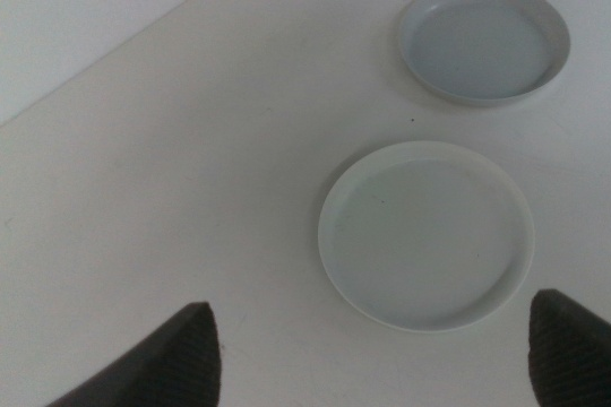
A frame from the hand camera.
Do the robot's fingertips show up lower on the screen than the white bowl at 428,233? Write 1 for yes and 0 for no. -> 1
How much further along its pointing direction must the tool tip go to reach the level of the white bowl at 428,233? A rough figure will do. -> 0.33 meters
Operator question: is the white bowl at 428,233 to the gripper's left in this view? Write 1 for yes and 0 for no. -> 0
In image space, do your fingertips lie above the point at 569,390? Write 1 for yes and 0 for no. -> 1
